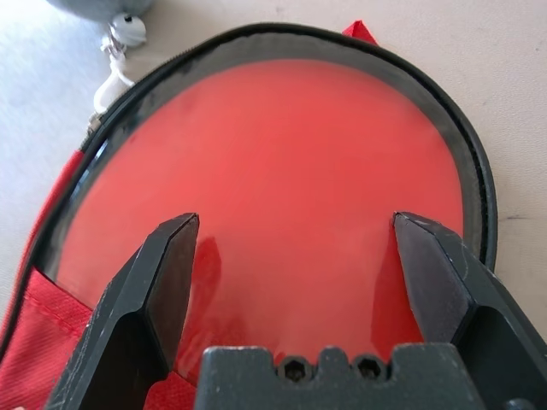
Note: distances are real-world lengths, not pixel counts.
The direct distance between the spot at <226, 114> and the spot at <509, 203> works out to one hundred thirty-four millimetres.
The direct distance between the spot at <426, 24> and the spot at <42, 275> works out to two hundred thirty-five millimetres.
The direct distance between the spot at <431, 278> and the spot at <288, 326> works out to fifty-five millimetres.
